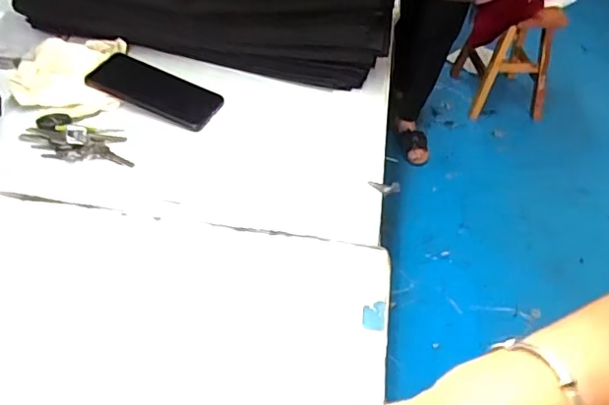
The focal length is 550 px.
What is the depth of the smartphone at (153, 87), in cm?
71.2
